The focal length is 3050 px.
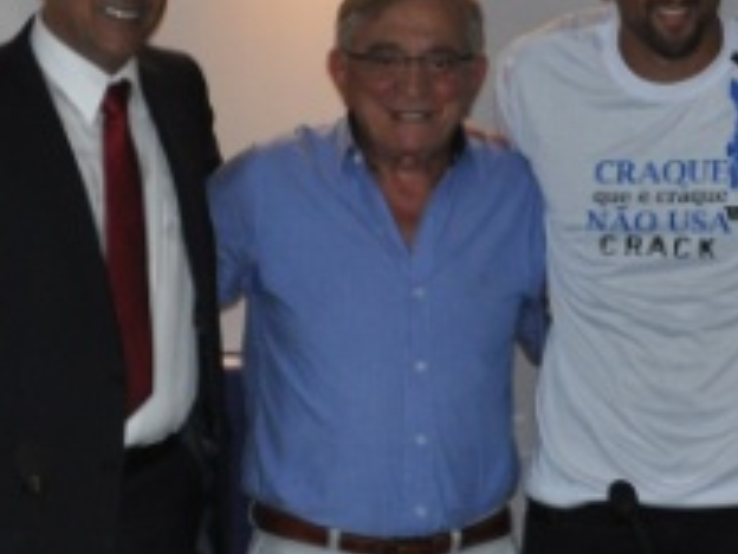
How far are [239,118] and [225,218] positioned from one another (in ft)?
3.24

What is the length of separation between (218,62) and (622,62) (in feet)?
3.89

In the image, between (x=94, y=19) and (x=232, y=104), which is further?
(x=232, y=104)

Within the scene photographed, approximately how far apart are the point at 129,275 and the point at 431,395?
0.52 metres

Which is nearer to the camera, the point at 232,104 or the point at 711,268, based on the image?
the point at 711,268

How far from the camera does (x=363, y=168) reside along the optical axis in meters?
4.75

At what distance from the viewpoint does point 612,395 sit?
4711 mm

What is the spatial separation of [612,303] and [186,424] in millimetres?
688

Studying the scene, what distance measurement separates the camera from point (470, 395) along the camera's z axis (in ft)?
15.5

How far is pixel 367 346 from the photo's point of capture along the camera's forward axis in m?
4.68

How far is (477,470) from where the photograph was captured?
186 inches

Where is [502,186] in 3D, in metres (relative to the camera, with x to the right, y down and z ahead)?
(0.21, -0.14, 4.79)

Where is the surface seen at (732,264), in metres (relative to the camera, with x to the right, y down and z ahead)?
(0.56, -0.02, 4.70)

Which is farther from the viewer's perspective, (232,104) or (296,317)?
(232,104)

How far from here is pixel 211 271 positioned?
4626mm

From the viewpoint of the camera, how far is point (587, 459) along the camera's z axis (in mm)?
4718

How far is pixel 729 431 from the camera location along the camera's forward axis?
4680 mm

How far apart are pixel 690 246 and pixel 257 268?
0.68 meters

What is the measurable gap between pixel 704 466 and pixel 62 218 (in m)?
1.06

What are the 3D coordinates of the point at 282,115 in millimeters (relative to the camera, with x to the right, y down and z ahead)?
(-165, -306, 5798)

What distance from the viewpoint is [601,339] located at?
4724 millimetres
